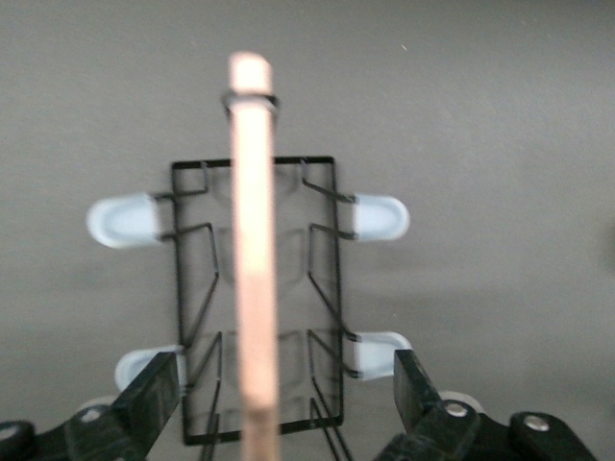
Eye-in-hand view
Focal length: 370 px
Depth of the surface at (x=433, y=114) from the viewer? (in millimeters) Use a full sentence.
From the viewpoint of this photo, the surface at (x=433, y=114) is 332 mm away.
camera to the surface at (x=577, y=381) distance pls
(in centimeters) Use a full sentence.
The surface at (x=577, y=381) appears at a camera distance of 36.2 cm.
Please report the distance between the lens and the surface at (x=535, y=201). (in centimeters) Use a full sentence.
The camera is separated from the surface at (x=535, y=201) by 35.0 cm.
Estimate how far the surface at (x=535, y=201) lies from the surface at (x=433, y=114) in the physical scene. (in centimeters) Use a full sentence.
Going straight from the surface at (x=433, y=114) to the surface at (x=535, y=201) covers 12.9 cm.
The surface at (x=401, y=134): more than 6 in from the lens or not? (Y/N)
Y
